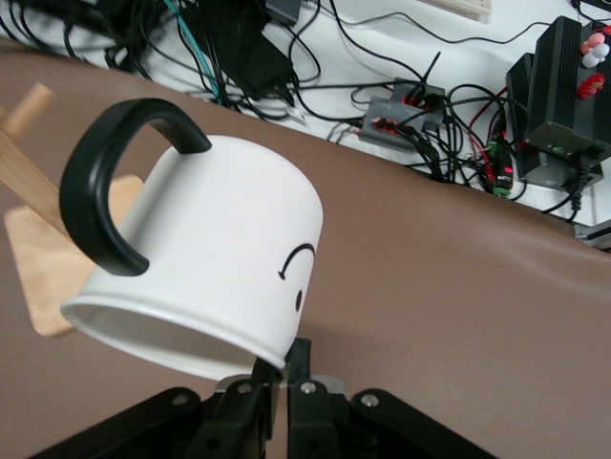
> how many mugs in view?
one
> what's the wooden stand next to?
It's next to the white mug with the black handle.
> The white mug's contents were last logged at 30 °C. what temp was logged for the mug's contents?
30 °C
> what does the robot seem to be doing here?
holding a mug by its rim
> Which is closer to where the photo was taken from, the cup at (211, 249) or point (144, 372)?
the cup at (211, 249)
